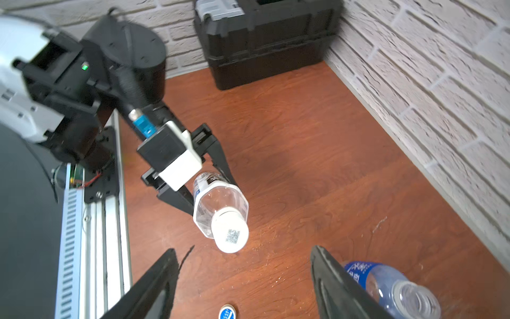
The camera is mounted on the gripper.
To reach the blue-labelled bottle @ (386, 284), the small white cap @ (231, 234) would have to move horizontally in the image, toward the right.
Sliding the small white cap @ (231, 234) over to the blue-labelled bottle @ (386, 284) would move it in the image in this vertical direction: down.
